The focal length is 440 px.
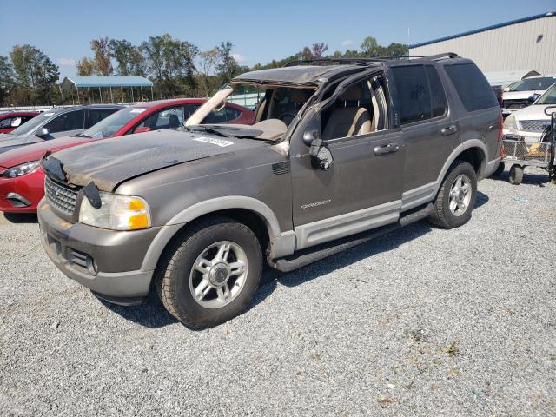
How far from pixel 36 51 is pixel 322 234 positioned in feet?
189

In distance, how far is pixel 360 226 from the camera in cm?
411

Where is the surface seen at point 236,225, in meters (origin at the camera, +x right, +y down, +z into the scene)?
(-0.31, 0.13, 3.33)

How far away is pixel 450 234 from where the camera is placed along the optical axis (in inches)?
206

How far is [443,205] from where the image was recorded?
5.11 m

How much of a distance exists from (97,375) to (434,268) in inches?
124

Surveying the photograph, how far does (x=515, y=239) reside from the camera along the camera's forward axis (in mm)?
5027

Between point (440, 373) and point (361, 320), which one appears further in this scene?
point (361, 320)

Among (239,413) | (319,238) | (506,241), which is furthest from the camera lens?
(506,241)

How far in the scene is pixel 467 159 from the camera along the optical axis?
18.0 feet

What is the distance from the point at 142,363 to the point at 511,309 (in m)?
2.87

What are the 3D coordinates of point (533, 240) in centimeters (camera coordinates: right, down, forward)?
(291, 36, 497)

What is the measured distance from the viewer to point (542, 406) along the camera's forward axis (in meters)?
2.48

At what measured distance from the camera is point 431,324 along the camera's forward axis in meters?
3.34

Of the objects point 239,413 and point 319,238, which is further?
point 319,238

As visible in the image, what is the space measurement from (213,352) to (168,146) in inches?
67.1

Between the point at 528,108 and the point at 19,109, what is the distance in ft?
96.6

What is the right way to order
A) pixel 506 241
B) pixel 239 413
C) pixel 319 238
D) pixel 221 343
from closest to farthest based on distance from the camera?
pixel 239 413, pixel 221 343, pixel 319 238, pixel 506 241

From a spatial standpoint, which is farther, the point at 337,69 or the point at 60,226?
the point at 337,69

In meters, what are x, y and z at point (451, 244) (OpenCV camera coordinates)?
(1.96, 0.41, 4.93)

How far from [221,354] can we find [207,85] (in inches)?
1979

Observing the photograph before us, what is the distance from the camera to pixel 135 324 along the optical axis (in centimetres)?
348

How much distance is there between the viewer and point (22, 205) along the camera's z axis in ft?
19.1
